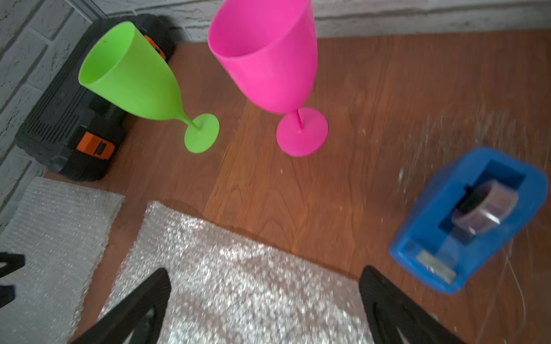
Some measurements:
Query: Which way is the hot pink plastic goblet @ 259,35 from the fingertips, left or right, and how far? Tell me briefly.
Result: 0.9 centimeters to the left or so.
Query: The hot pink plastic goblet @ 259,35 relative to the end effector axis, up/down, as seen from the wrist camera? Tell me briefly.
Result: A correction of 11.3 centimeters up.
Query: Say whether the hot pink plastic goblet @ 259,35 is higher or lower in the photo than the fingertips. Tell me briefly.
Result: In the photo, the hot pink plastic goblet @ 259,35 appears higher than the fingertips.
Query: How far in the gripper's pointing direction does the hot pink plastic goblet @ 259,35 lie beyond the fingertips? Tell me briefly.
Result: 15.9 centimeters more.
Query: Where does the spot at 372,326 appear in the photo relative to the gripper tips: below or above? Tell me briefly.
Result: In the photo, the spot at 372,326 is below the gripper tips.
